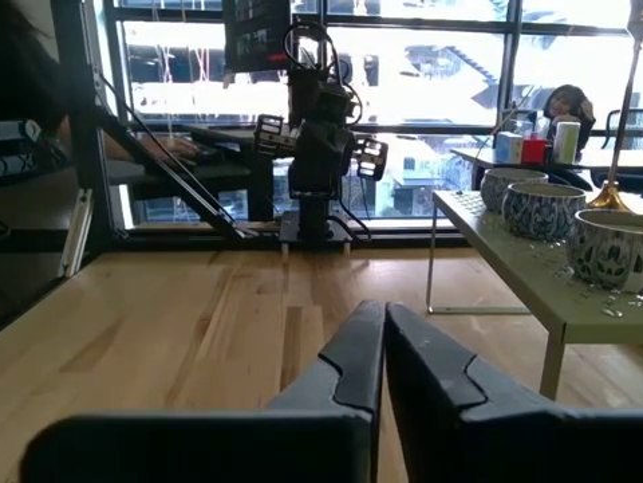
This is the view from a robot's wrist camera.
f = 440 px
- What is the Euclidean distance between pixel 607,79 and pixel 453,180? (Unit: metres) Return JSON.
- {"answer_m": 1.51}
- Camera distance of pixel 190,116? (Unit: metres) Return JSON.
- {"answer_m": 3.44}
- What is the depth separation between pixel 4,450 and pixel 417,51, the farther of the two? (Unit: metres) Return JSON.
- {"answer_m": 3.11}
